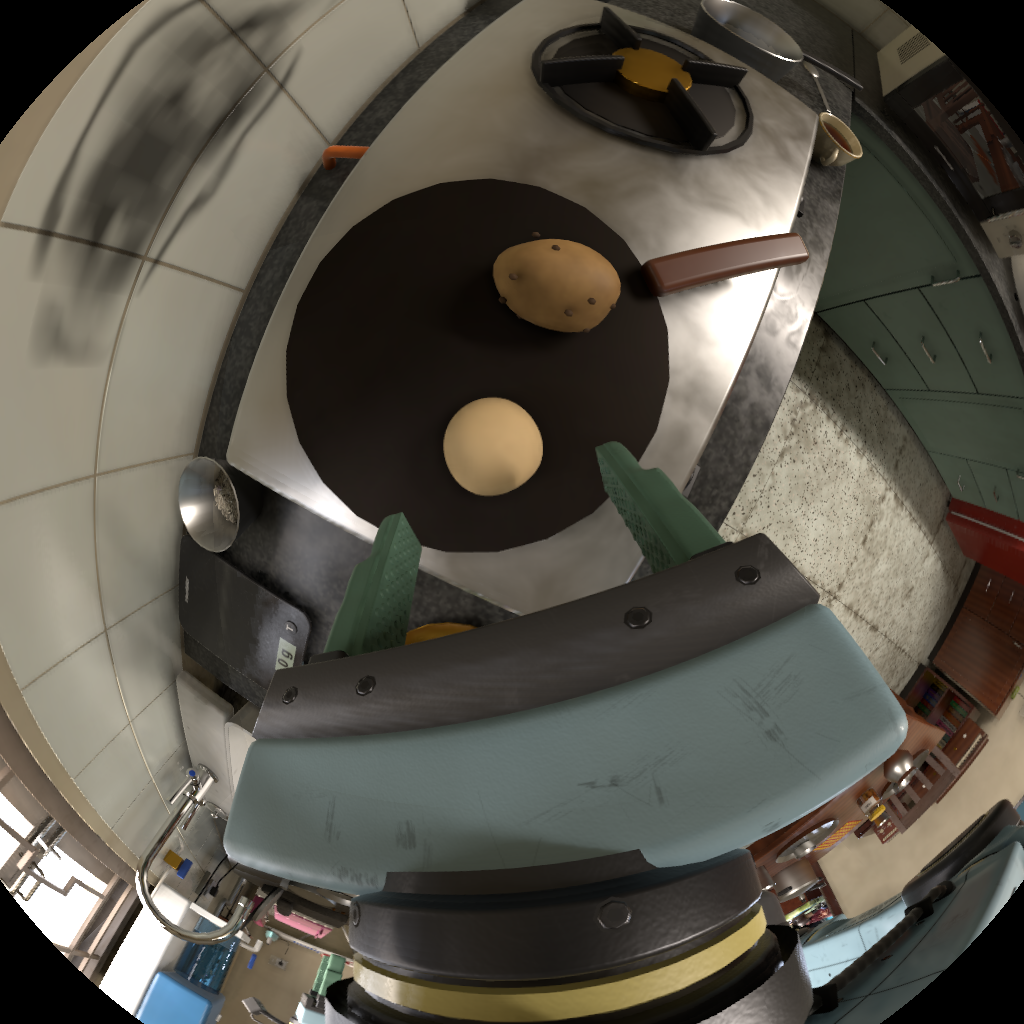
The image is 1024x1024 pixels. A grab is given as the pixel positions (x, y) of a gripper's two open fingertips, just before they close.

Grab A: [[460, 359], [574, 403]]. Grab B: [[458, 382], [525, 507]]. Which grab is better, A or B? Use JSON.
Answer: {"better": "B", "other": "misses"}

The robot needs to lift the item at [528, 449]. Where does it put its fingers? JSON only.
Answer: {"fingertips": [[448, 396], [539, 492]]}

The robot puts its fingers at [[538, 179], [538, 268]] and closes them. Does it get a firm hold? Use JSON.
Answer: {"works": false, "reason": "finger_hits_object"}

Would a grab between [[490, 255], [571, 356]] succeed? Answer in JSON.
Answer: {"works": true}

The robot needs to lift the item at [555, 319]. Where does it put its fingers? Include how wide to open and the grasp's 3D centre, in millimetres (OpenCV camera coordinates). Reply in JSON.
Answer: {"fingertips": [[547, 230], [570, 369]], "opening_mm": 81, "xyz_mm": [24, -112, 174]}

